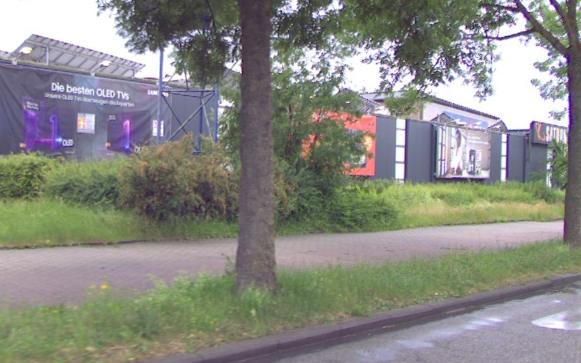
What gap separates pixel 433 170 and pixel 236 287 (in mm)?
39465

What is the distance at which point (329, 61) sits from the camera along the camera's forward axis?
2035 centimetres

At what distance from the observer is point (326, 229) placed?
1852 centimetres

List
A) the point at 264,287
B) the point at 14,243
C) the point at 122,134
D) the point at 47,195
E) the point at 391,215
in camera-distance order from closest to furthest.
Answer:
1. the point at 264,287
2. the point at 14,243
3. the point at 47,195
4. the point at 391,215
5. the point at 122,134

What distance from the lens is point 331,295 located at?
789 centimetres

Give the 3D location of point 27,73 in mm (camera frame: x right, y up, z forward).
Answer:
(-8801, 3539, 21560)

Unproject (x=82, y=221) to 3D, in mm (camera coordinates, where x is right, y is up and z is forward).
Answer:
(-4192, -786, 13195)

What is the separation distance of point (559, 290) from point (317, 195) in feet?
24.0

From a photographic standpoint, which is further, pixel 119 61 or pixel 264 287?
pixel 119 61

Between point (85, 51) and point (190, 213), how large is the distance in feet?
46.4

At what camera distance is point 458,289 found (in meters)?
9.82

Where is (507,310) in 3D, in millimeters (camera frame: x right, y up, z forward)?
(2681, -1586, 9304)

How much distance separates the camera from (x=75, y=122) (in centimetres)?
2311

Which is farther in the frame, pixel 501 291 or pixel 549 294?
pixel 549 294

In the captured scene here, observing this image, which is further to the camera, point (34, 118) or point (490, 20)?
point (34, 118)

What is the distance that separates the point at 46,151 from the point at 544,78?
17597mm

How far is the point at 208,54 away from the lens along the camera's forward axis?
11.4 m

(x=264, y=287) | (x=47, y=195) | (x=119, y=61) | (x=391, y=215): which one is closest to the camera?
(x=264, y=287)

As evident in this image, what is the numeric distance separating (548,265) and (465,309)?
3.87m

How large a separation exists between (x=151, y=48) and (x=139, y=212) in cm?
449

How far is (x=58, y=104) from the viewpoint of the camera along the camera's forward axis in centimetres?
2261

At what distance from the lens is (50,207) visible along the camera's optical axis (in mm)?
13994

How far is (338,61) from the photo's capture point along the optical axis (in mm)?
20882
